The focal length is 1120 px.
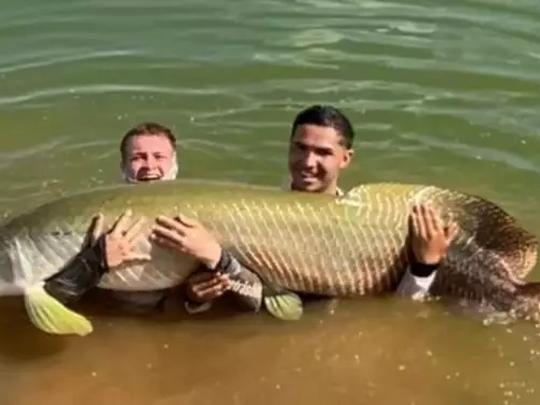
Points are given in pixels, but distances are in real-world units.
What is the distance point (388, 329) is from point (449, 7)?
440 centimetres

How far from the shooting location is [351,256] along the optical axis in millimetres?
4851

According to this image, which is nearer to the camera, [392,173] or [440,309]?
[440,309]

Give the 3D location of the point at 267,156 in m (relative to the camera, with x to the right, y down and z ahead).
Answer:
(-0.02, -0.28, 6.70)

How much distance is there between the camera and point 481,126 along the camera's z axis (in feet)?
23.4

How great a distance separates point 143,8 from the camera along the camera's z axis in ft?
28.3

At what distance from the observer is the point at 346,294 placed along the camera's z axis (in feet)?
16.5

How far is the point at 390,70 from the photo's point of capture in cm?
775

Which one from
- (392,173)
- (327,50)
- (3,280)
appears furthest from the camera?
(327,50)

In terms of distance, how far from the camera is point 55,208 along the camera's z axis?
4696 millimetres

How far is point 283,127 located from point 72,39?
2.00 m

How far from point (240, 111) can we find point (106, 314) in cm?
240

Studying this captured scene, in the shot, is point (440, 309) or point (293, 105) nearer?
point (440, 309)

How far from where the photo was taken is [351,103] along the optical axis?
24.0 ft

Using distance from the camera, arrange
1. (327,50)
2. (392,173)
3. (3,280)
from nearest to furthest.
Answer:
(3,280)
(392,173)
(327,50)

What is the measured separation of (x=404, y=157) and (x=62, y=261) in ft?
9.04

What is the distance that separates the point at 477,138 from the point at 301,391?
114 inches

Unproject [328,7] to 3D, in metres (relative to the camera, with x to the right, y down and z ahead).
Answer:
(0.46, -1.52, 8.71)

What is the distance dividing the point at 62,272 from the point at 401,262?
1.48 m

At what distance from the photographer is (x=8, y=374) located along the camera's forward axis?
4722mm

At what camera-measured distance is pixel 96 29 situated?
27.0 feet

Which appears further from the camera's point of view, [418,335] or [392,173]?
[392,173]

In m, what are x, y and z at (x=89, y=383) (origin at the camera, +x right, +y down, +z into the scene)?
(-0.76, 0.77, 4.69)
